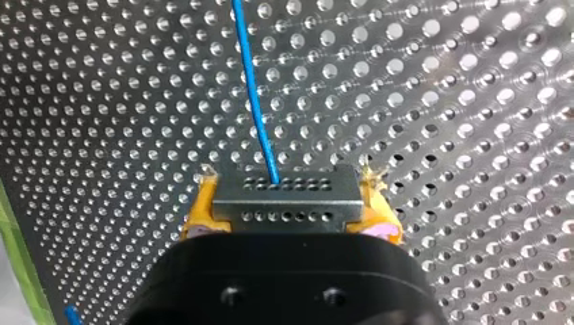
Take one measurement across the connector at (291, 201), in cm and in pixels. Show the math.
True span ≈ 4.3 cm
Endpoints: (211, 207), (360, 197)
Span in the image = √((360 - 211)² + (207 - 197)²) = 149 px
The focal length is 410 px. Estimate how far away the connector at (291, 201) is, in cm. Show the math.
Depth = focal length × true span / span in the image = 410 × 4.3 / 149 = 11.8 cm
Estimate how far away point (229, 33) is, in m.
0.282
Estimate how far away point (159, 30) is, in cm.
29.8
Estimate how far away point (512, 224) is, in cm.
26.2
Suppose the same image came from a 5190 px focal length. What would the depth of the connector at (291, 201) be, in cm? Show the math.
Depth = focal length × true span / span in the image = 5190 × 4.3 / 149 = 149.8 cm
